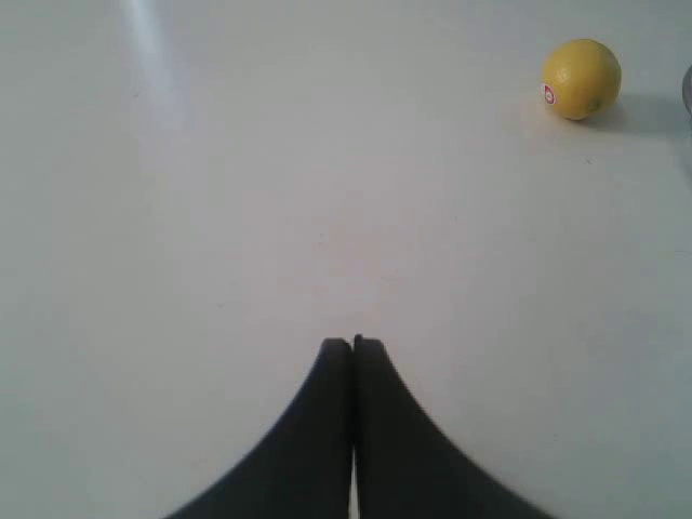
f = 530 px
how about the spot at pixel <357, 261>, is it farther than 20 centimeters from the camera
yep

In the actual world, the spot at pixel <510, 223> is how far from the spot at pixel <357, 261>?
10.8 centimeters

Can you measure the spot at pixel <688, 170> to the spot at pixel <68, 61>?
53.3 centimeters

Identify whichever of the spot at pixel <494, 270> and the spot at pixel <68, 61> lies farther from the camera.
the spot at pixel <68, 61>

